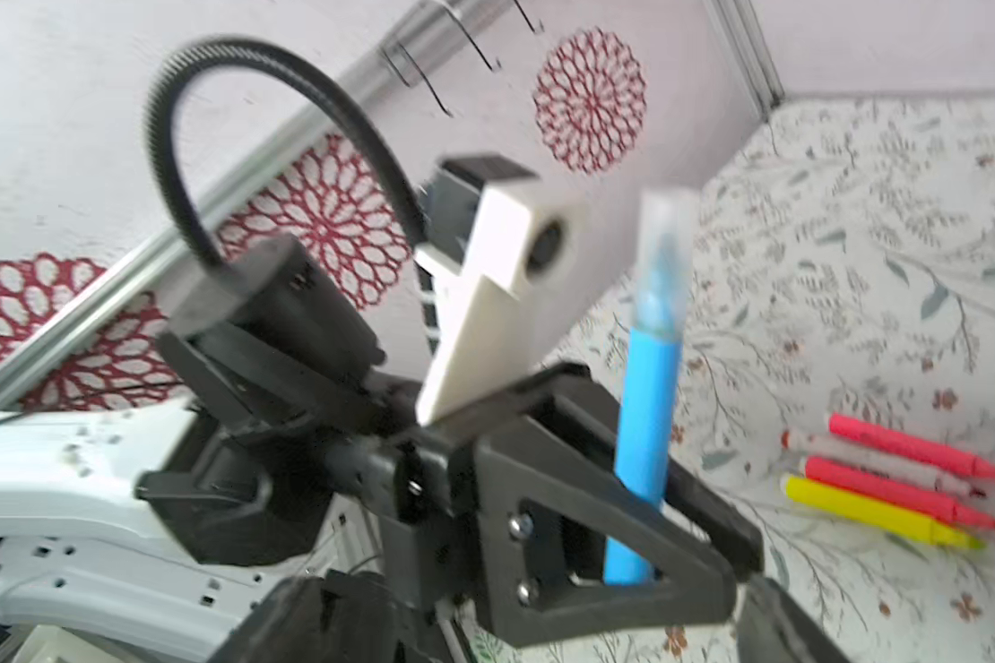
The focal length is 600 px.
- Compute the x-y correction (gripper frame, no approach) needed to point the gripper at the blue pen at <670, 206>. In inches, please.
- right by 1.5 inches; up by 1.2 inches
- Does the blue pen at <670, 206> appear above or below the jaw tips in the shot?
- above
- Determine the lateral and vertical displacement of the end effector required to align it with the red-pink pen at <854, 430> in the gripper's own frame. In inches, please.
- right by 9.5 inches; down by 8.2 inches
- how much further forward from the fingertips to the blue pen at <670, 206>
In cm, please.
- 8.3 centimetres
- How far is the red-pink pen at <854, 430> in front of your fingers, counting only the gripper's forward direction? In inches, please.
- 10.9 inches
